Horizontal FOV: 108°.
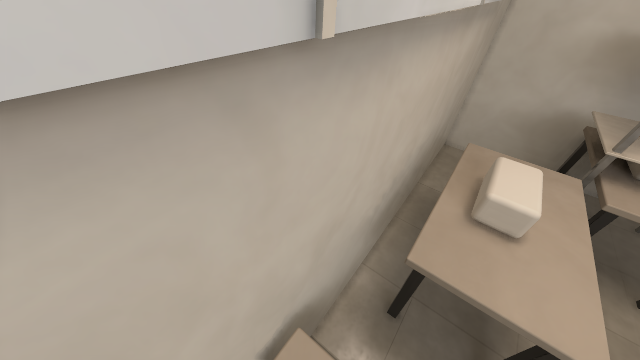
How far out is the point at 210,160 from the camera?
0.30 m

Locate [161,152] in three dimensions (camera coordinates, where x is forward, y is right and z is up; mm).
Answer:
(245, -166, 29)

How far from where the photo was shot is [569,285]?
98.4 centimetres

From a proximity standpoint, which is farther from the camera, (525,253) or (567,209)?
(567,209)

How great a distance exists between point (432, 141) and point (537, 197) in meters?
0.99

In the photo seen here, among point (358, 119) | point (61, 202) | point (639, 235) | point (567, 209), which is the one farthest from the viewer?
point (639, 235)

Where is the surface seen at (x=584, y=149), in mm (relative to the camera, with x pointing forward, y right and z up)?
(2184, 2475, 285)

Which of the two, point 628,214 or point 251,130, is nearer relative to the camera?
point 251,130

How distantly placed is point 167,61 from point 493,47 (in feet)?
10.19

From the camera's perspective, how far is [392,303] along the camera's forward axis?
1.40 meters

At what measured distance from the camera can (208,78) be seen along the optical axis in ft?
0.82

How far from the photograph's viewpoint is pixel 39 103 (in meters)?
0.16

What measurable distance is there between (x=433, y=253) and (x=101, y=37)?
1212 millimetres

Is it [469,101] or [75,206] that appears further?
[469,101]

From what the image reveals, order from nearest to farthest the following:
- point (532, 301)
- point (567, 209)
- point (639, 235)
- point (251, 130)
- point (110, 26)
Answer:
1. point (110, 26)
2. point (251, 130)
3. point (532, 301)
4. point (567, 209)
5. point (639, 235)

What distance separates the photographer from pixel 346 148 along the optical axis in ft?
2.04

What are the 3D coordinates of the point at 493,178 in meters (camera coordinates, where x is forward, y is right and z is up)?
(1.213, 0.902, 0.008)

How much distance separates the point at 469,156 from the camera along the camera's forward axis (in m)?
1.69

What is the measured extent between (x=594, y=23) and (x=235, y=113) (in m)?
3.06

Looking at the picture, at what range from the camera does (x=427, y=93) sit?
42.87 inches

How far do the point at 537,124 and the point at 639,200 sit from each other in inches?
50.09

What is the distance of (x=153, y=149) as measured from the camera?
23.7 centimetres

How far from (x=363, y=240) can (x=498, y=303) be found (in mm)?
672
